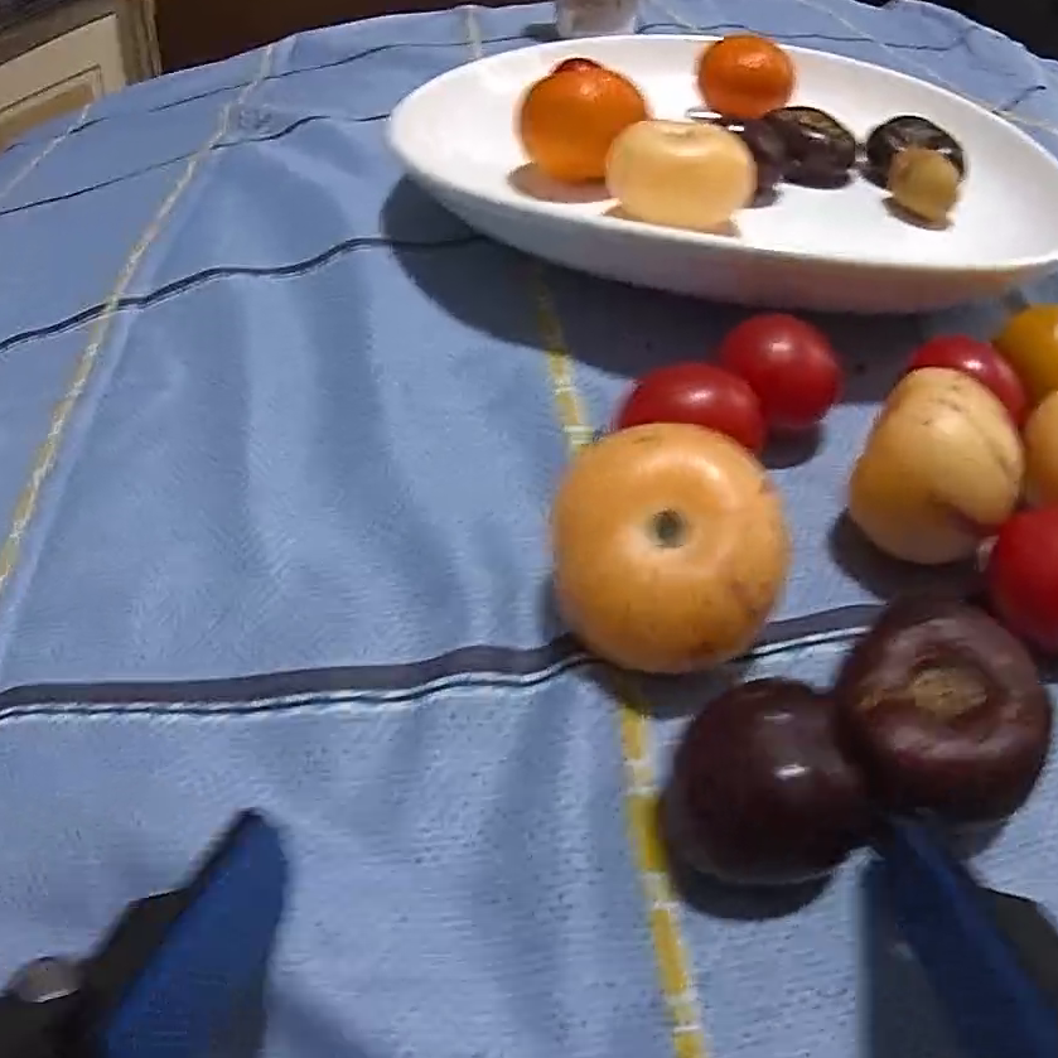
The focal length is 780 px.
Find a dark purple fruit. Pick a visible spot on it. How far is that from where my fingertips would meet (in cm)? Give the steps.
Where the fingertips would meet: at (580, 811), depth ~ 13.1 cm
Dark purple fruit: at (764, 800), depth ~ 10.7 cm
Forward = object depth - fingertip depth = 10.7 - 13.1 = -2.4 cm
Right of the fingertips ~ 2.7 cm
Down from the fingertips ~ -0.7 cm
Distance = sqrt(forward**2 + right**2 + down**2) = sqrt((-2.4)**2 + 2.7**2 + (-0.7)**2) = 3.7 cm
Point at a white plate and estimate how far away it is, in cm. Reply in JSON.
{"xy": [449, 122], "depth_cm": 25.3}
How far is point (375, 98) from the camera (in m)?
0.35
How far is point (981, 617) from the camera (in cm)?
12.6
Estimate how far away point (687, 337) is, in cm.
20.3
